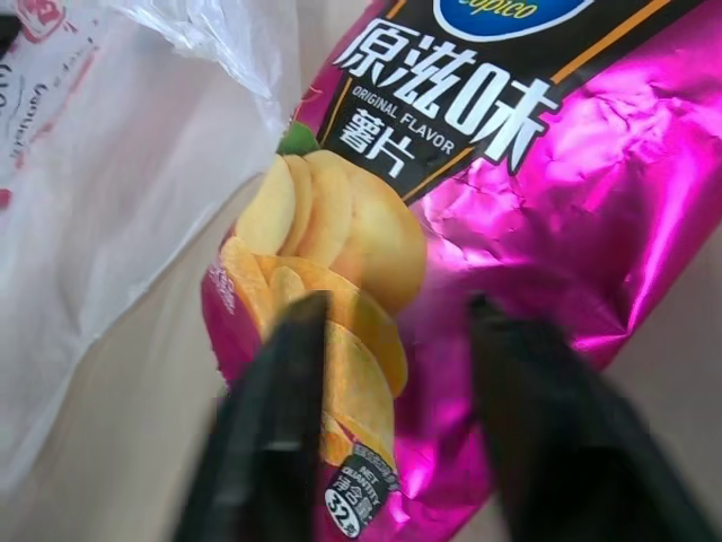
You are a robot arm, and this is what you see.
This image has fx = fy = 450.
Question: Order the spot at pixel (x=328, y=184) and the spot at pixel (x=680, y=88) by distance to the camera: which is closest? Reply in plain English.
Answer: Of the spot at pixel (x=328, y=184) and the spot at pixel (x=680, y=88), the lower depth value goes to the spot at pixel (x=680, y=88).

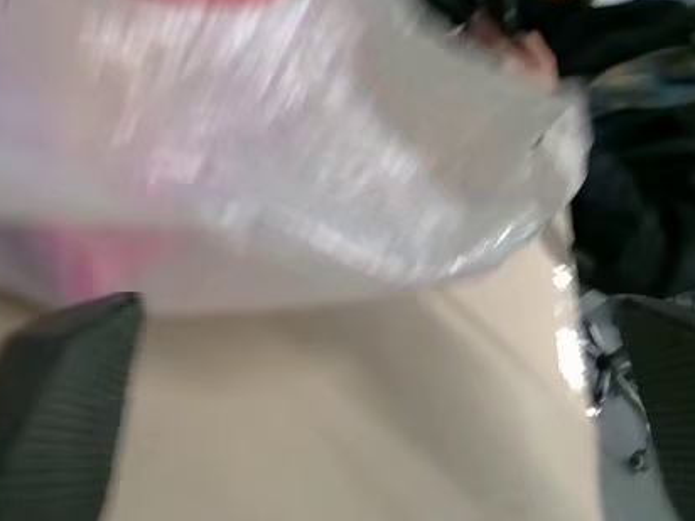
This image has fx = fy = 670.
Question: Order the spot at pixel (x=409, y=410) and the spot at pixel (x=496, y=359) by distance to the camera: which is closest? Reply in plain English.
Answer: Of the spot at pixel (x=409, y=410) and the spot at pixel (x=496, y=359), the lower depth value goes to the spot at pixel (x=409, y=410).

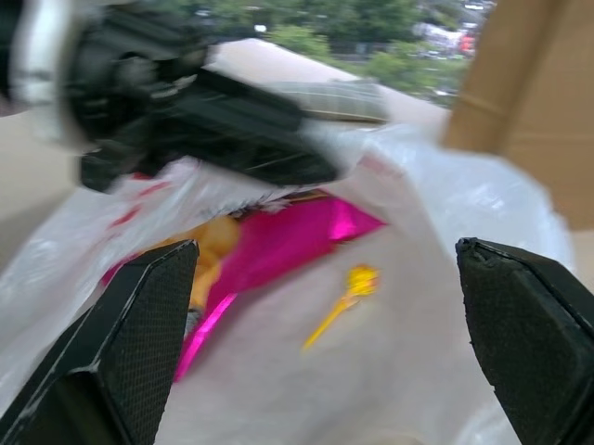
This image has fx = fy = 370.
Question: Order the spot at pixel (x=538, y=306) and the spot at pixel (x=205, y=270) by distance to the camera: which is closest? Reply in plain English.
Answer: Of the spot at pixel (x=538, y=306) and the spot at pixel (x=205, y=270), the lower depth value goes to the spot at pixel (x=538, y=306).

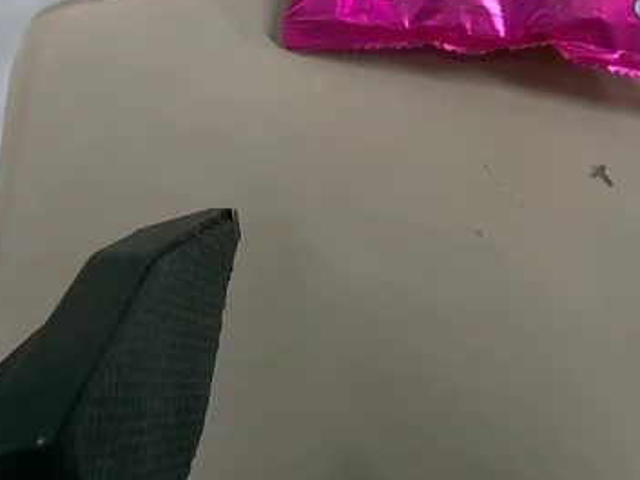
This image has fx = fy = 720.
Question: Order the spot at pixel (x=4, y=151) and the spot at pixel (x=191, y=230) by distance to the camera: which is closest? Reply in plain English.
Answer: Of the spot at pixel (x=4, y=151) and the spot at pixel (x=191, y=230), the lower depth value goes to the spot at pixel (x=191, y=230).

